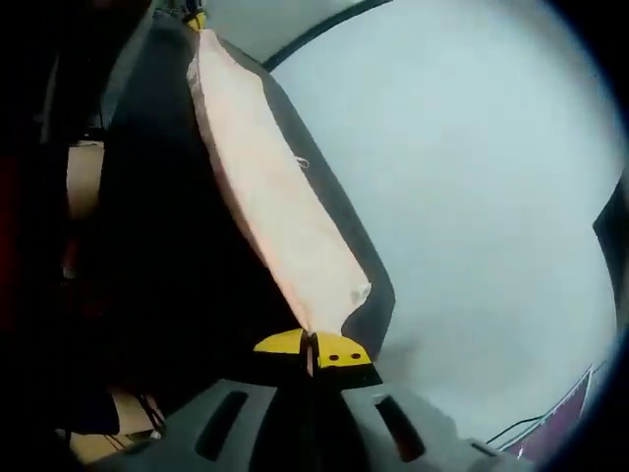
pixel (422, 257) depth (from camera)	0.628 meters.
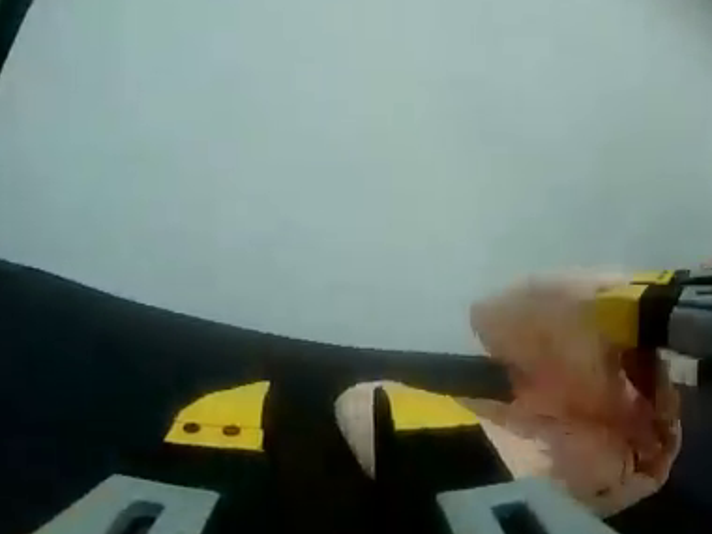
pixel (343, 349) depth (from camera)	0.580 meters.
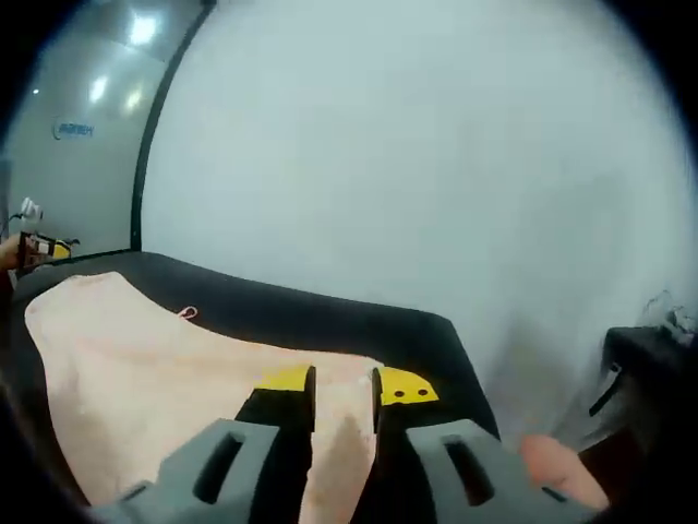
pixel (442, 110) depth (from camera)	0.433 meters.
